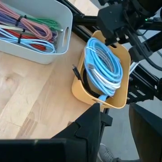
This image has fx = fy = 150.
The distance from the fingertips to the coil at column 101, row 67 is 25.4 centimeters.
